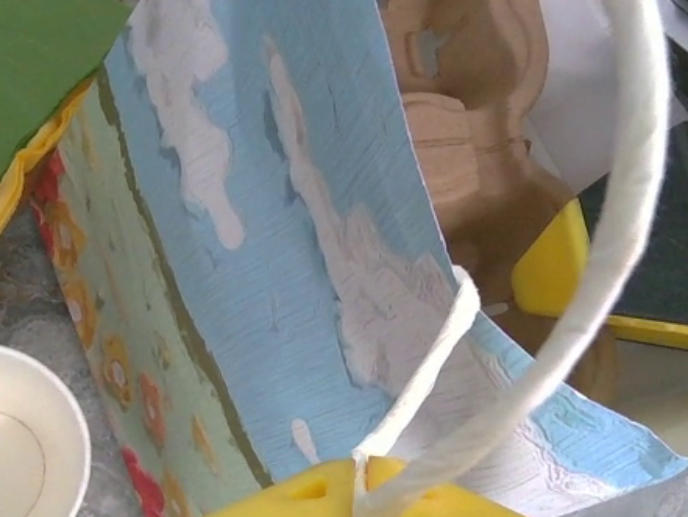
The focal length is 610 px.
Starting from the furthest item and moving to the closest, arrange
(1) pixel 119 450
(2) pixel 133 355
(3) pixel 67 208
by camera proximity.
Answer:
(1) pixel 119 450 → (3) pixel 67 208 → (2) pixel 133 355

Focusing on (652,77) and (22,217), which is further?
(22,217)

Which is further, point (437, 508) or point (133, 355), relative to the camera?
point (133, 355)

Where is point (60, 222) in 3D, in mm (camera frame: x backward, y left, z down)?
(-319, 148, -19)

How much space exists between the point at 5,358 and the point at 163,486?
0.10 metres

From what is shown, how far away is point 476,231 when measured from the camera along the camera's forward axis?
216 millimetres

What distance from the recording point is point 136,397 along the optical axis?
28.5 cm

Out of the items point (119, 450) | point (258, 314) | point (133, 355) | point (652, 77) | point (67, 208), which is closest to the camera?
point (652, 77)

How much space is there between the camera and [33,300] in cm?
33.5

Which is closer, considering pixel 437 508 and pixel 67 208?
pixel 437 508

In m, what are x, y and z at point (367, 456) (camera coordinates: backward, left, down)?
(-0.089, -0.003, 0.029)

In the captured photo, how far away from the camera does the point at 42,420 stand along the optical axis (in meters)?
0.27

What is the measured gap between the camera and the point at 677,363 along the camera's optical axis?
0.597 ft

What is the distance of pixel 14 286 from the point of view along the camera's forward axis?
33.3 centimetres

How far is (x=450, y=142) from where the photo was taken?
0.21 meters

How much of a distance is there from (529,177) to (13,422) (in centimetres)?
26.1

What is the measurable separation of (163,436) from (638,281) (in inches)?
7.99

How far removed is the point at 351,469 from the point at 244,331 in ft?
0.36

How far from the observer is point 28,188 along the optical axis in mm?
321

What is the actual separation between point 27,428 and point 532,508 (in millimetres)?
257

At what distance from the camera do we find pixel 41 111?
0.30 m

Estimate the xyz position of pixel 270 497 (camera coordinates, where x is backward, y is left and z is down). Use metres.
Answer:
(-0.078, 0.009, 0.030)
